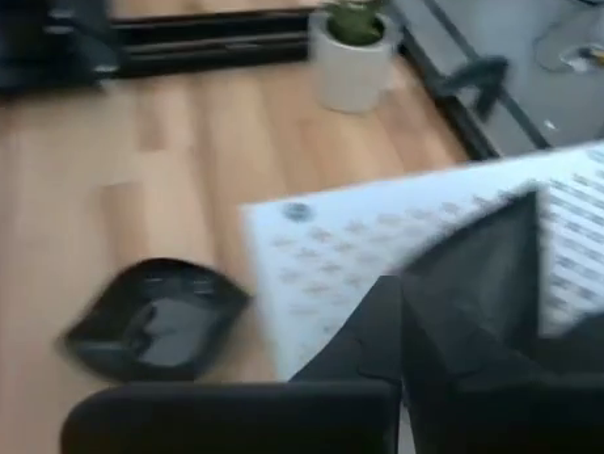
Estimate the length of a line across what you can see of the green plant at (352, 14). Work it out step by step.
Real size ≈ 4.7 cm
Edges: (327, 11), (379, 19)
Apparent size = √((379 − 327)² + (19 − 11)²) = 53 px
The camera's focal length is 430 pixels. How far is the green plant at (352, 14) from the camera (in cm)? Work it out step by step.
Depth = focal length × real size ÷ apparent size = 430 × 4.7 ÷ 53 = 38.1 cm
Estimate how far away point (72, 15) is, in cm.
36.3
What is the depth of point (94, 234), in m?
0.30
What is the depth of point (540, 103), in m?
1.92
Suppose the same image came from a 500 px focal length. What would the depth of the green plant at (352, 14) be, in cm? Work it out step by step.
Depth = focal length × real size ÷ apparent size = 500 × 4.7 ÷ 53 = 44.3 cm
